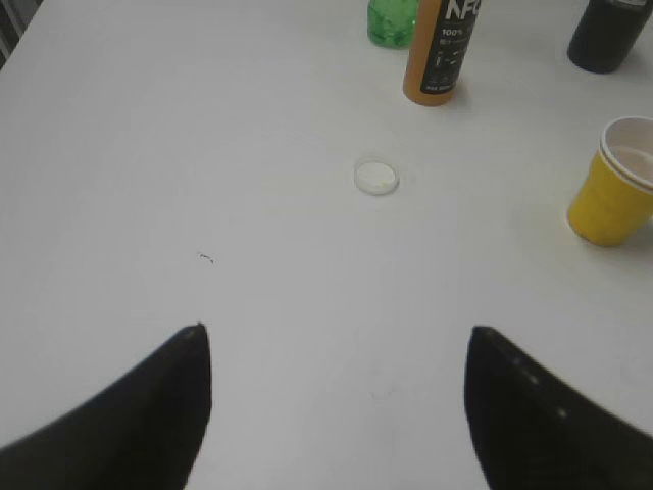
Does the small white cap seen at x=375, y=177 fit in 3.8 in of space side to side?
Answer: yep
Depth reading at the small white cap seen at x=375, y=177 (inches)? No need to be exact.
Answer: The depth is 17 in.
How far does the NFC orange juice seen at x=440, y=56 lie from the point of view of this shot (inches)? No need to be exact.
Answer: Estimated at 18 in.
